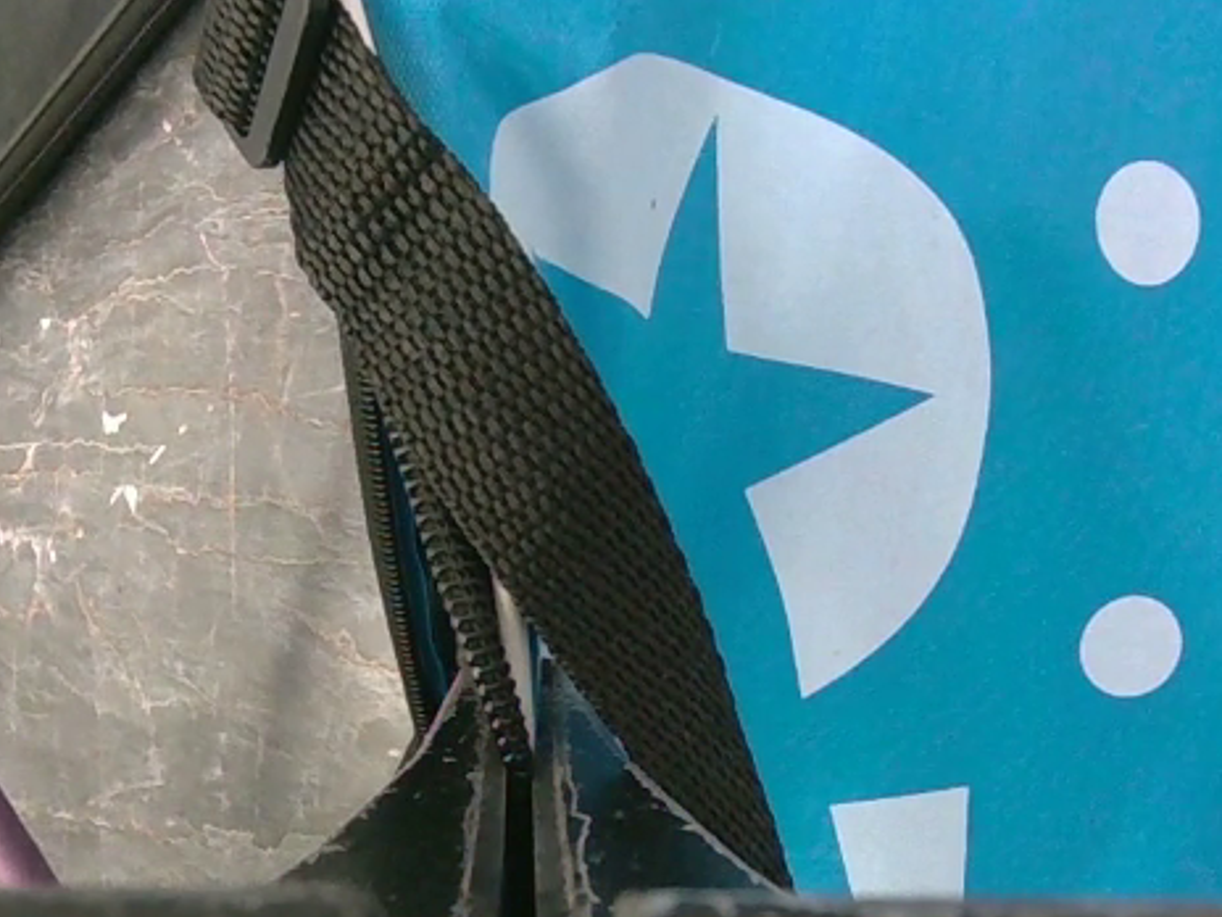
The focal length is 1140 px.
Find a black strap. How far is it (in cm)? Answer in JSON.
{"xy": [475, 372], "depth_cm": 11.0}
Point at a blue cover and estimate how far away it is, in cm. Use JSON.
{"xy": [1081, 241], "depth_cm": 20.0}
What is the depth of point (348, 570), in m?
0.314
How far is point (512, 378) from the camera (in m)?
0.110
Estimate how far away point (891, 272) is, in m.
0.204
